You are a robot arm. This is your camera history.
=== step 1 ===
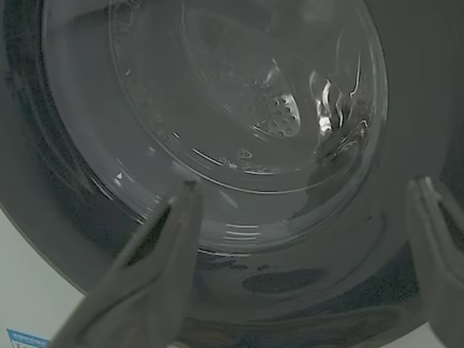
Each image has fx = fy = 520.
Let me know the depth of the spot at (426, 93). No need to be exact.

Roughly 13 inches.

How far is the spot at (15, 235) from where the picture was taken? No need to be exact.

Roughly 24 inches from the viewpoint.

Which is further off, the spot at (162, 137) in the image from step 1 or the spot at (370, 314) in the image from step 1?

That's the spot at (162, 137) in the image from step 1.

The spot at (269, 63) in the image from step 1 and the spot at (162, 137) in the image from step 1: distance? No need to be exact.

Best guess: 5 inches.

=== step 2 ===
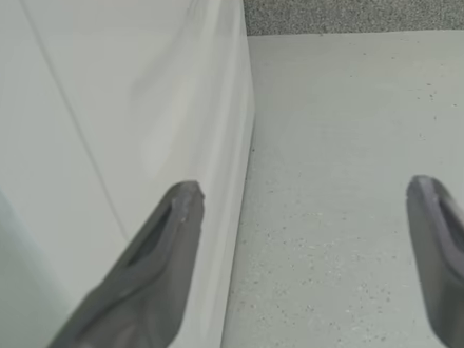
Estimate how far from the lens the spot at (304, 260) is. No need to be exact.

Depth: 22 inches.

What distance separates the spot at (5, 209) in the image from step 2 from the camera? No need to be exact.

That's 7 inches.

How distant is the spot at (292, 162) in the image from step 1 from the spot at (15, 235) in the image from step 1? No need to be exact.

Looks like 13 inches.

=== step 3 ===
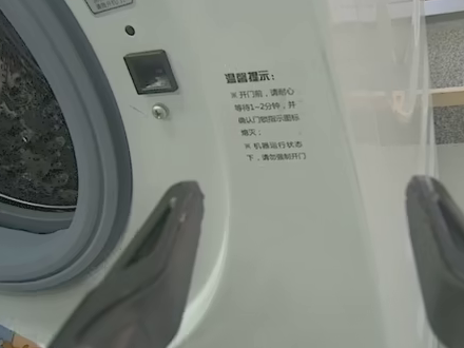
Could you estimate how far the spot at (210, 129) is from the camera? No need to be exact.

That's 11 inches.

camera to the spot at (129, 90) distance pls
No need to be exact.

Around 11 inches.

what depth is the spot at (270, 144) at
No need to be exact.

Estimated at 10 inches.

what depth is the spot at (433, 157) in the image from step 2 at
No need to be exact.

About 25 inches from the camera.

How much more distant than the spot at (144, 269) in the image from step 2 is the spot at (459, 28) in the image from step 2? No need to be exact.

It's 29 inches deeper.

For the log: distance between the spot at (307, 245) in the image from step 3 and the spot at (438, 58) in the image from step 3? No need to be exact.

My estimate is 33 inches.

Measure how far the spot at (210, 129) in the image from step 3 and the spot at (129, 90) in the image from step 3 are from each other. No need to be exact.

Somewhere around 2 inches.

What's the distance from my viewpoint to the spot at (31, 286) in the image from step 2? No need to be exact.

Close to 8 inches.

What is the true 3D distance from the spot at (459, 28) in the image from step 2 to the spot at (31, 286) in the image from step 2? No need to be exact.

Estimated: 32 inches.

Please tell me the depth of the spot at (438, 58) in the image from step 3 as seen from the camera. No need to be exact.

Depth: 38 inches.

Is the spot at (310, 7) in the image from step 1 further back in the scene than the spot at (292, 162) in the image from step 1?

no

